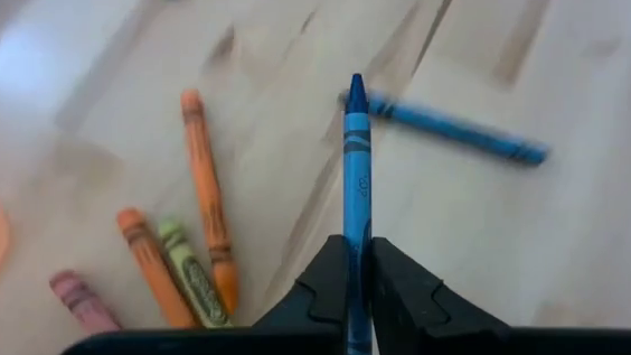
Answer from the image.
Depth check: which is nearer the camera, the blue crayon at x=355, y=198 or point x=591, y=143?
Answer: the blue crayon at x=355, y=198
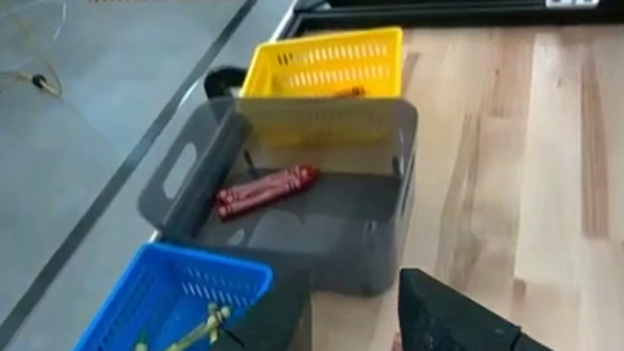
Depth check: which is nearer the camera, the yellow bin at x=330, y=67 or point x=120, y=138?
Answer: the yellow bin at x=330, y=67
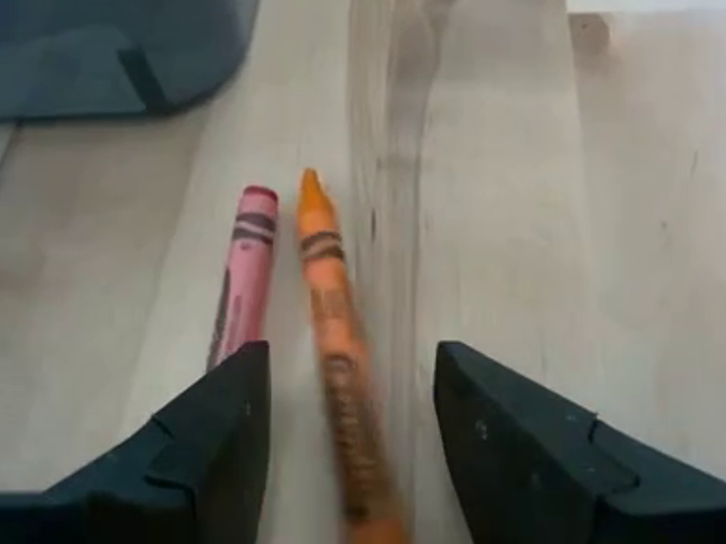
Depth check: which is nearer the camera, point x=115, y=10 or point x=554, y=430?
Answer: point x=554, y=430
